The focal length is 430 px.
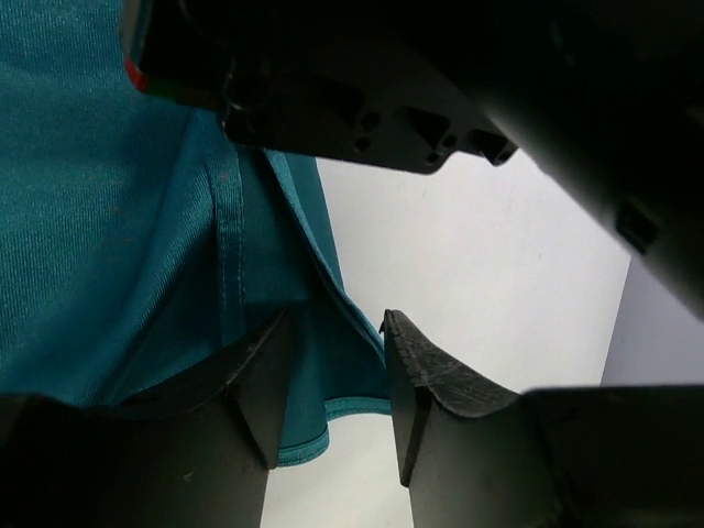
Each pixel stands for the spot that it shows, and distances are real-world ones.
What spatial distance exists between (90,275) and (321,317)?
0.283 feet

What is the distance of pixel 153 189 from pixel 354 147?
81 millimetres

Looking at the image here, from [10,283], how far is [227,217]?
0.195ft

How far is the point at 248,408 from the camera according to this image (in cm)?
10.4

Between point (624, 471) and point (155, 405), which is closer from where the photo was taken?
point (624, 471)

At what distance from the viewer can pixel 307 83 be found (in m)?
0.059

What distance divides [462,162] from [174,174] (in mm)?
162

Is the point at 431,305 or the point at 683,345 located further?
the point at 683,345

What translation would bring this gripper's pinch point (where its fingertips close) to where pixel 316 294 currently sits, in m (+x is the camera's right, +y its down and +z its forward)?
(-0.010, -0.006, 0.026)

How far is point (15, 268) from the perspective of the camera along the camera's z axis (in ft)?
0.357

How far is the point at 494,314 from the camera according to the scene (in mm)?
312

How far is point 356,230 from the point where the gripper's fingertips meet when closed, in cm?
5.7

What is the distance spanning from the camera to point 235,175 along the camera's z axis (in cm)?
14.0

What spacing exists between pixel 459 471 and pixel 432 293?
18.7 centimetres

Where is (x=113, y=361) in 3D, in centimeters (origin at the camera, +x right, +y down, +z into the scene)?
(-7.0, 2.7, 12.4)

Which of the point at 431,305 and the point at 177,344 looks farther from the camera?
the point at 431,305

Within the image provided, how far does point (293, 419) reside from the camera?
176 mm

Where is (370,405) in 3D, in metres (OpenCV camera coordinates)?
(0.007, 0.063, 0.199)

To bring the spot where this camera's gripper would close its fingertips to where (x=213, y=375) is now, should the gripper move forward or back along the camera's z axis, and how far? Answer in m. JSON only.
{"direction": "back", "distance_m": 0.060}

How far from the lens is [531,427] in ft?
0.140

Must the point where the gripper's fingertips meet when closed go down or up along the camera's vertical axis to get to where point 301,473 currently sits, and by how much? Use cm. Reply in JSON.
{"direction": "down", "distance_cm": 8.2}

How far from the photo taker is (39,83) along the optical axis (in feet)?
0.341

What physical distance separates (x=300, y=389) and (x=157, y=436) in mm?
123

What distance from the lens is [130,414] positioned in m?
0.062

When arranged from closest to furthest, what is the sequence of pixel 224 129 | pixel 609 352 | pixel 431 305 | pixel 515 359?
1. pixel 224 129
2. pixel 431 305
3. pixel 515 359
4. pixel 609 352

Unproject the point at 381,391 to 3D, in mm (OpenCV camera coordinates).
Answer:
(12, 56, 199)

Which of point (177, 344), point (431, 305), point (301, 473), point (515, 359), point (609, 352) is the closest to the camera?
point (177, 344)
